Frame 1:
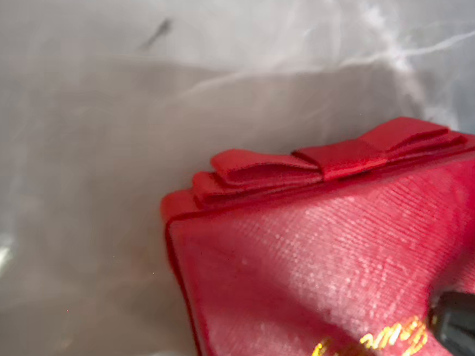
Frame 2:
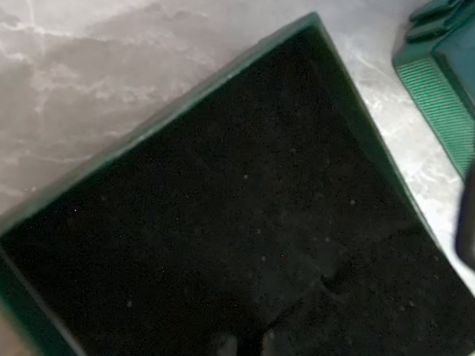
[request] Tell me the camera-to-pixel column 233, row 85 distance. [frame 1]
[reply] 4.0 inches
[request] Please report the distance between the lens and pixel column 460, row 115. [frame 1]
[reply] 4.7 inches
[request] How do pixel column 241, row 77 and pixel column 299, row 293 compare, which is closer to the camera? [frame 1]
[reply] pixel column 299, row 293
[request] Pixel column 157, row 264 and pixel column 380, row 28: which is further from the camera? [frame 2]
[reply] pixel column 380, row 28
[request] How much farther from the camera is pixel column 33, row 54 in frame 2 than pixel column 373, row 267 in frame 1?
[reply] 1.2 inches
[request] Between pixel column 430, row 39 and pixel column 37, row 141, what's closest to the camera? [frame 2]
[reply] pixel column 37, row 141
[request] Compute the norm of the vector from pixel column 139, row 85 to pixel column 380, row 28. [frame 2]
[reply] 3.2 inches
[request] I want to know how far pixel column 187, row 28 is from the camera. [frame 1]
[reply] 3.7 inches
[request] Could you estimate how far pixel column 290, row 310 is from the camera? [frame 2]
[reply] 4.0 inches
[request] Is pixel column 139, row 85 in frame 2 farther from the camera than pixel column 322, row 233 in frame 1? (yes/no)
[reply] yes
